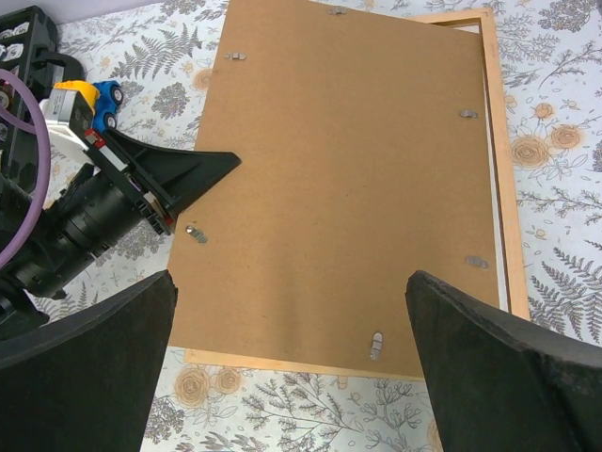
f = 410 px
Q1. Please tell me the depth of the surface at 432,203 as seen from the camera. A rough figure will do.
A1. About 39 centimetres.

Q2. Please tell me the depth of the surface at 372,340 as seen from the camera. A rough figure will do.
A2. About 34 centimetres.

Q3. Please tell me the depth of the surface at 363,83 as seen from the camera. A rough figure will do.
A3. About 43 centimetres.

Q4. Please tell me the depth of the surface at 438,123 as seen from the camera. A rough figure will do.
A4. About 43 centimetres.

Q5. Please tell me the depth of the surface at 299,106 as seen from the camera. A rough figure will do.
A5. About 41 centimetres.

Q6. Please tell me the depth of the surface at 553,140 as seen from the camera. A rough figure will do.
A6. About 44 centimetres.

